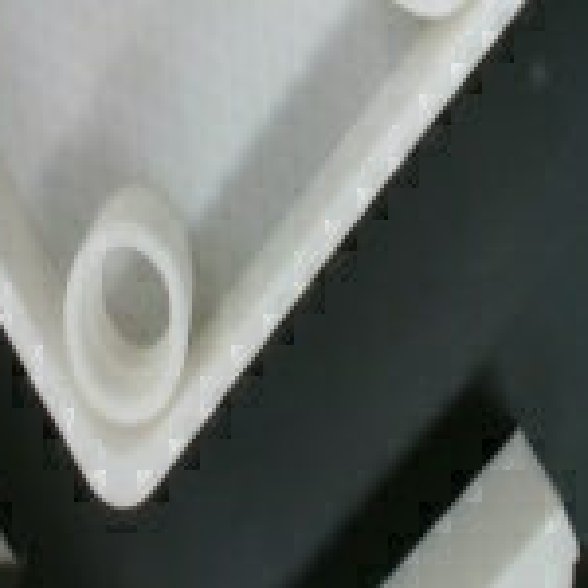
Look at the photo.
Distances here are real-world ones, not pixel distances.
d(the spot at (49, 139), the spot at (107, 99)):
1.9 cm
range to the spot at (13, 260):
17.6 cm
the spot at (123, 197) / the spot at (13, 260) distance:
3.3 cm
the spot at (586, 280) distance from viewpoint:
20.4 cm
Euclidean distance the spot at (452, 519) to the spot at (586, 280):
6.1 cm
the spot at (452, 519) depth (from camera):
20.5 cm
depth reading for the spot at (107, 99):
18.1 cm
